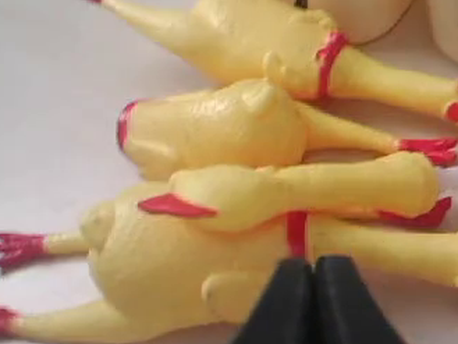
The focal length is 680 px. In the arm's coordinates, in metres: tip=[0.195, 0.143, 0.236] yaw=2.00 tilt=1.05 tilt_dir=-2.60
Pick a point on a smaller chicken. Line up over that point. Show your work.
Smaller chicken: at (249, 124)
Going straight down, the gripper lands: below the image
Error right in the image ~ -0.073 m
Error up in the image ~ 0.210 m
Image right, in the arm's axes = (cos(yaw), sin(yaw)) = (cos(2.00), sin(2.00)) = (-0.416, 0.909)
Image up, in the arm's axes = (-sin(yaw), cos(yaw)) = (-0.909, -0.416)
Move = error right * image right + error up * image up = -0.073 * (-0.416, 0.909) + 0.210 * (-0.909, -0.416) = (-0.161, -0.154) m
Goal = tip + move = (0.195, 0.143) + (-0.161, -0.154) = (0.034, -0.011) m
Distance to move = sqrt((-0.161)**2 + (-0.154)**2) = 0.223 m
Lined up to begin with (within 0.02 m)? 0.223 >= 0.02, so no
